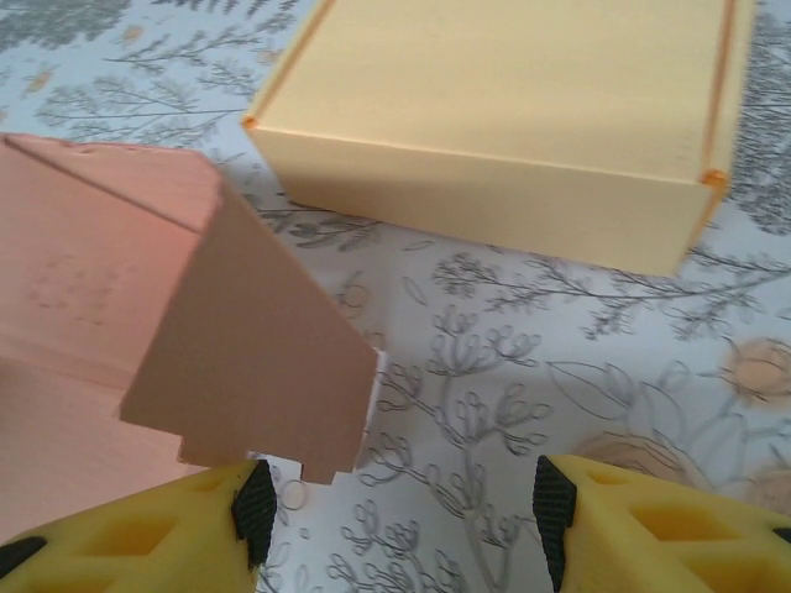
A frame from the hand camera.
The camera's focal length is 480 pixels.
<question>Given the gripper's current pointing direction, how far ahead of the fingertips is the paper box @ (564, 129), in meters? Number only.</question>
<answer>0.075</answer>
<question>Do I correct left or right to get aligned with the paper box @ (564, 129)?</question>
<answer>right</answer>
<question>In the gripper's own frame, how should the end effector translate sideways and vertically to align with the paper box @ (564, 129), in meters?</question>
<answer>0.047 right; 0.057 up</answer>
